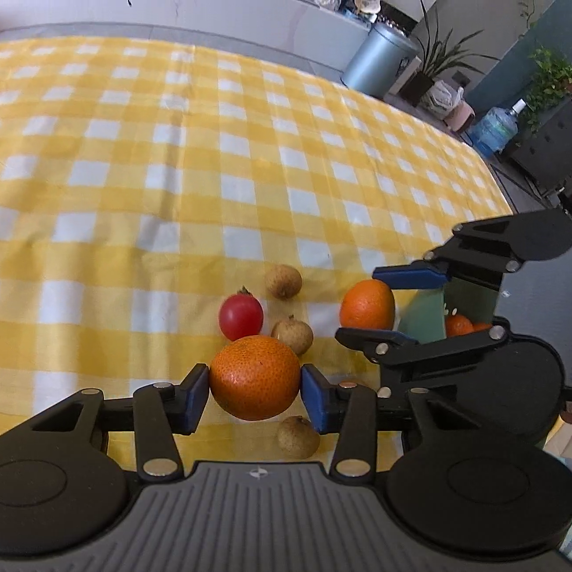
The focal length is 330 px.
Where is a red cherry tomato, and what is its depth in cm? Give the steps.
Location: (240, 317)
Opposite edges: (220, 331), (260, 304)
Size in pixels = √((260 − 220)² + (331 − 304)²) = 48 px
Real size ≈ 3.0 cm
Distance from the camera = focal length × real size ÷ size in pixels = 330 × 3.0 ÷ 48 = 20.6 cm
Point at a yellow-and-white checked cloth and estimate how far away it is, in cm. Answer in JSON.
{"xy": [89, 185], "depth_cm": 21.7}
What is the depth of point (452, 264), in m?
0.17
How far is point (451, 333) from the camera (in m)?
0.25
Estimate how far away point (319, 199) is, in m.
0.30
